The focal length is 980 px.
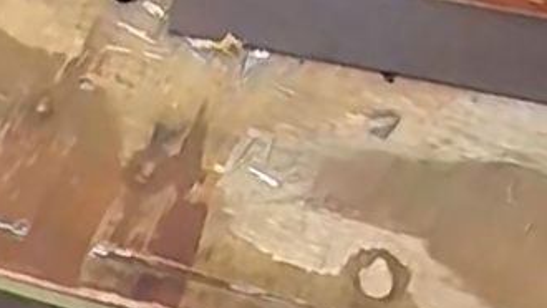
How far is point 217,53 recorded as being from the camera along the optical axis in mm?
462

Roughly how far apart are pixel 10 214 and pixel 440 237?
7.01 inches

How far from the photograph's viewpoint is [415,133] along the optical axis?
437 millimetres

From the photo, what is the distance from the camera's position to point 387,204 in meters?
0.415

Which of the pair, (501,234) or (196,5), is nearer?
(501,234)

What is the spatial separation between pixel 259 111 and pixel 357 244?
81 mm

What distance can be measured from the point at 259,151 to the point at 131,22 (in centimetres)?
9.8

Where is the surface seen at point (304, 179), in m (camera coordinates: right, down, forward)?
(0.013, 0.011, 0.421)

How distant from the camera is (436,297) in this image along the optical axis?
0.387 m

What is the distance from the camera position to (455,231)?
40.7 centimetres

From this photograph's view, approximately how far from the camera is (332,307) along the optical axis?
382 millimetres

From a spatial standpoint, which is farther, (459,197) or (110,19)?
(110,19)

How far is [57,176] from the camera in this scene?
414mm

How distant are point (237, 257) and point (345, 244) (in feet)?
0.147

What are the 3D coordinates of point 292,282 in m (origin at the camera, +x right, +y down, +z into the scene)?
(0.008, 0.051, 0.389)

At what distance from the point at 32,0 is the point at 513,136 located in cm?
23.8

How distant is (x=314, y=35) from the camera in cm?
45.6

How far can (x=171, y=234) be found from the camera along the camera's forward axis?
40.1 centimetres

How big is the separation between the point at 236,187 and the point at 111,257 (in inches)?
2.43

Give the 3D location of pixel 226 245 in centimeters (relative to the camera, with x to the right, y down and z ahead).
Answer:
(-1.9, 3.8, 39.8)

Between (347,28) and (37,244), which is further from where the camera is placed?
(347,28)
